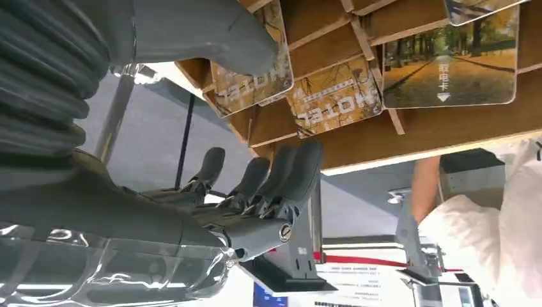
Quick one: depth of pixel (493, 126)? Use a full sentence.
Relative to the camera, pixel (493, 126) sits at a depth of 5.4 inches.

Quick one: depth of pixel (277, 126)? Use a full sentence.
Relative to the camera, pixel (277, 126) sits at a depth of 7.4 inches.

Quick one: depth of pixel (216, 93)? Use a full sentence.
Relative to the camera, pixel (216, 93) sits at a depth of 6.4 inches.

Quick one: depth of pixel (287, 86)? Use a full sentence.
Relative to the camera, pixel (287, 86) sits at a depth of 5.3 inches.

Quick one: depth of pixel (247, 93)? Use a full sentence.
Relative to the camera, pixel (247, 93) sits at a depth of 5.9 inches.

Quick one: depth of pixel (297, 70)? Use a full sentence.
Relative to the camera, pixel (297, 70) sits at a depth of 6.3 inches.

